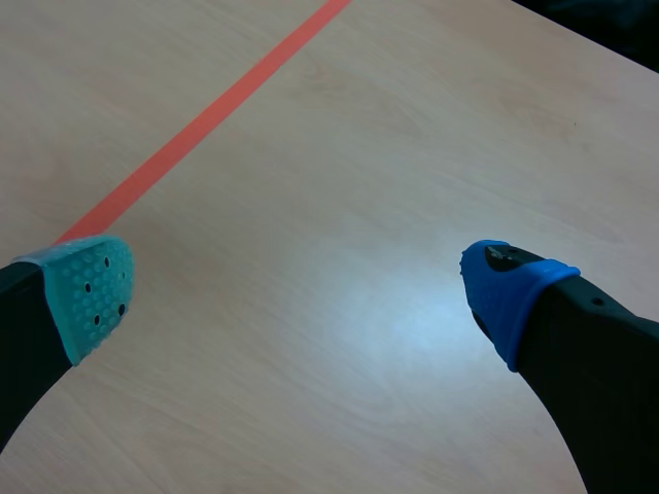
The spot at 167,183 — depth?
Approx. 325 mm.
What's the depth to the spot at 35,474?
Approx. 230 mm.
distance from camera to the spot at 367,228?
Approx. 334 mm.
Distance, the spot at 367,228 to the spot at 430,241?
Approx. 55 mm.
Check: the spot at 491,256 nearer than 40 mm to camera?
No.
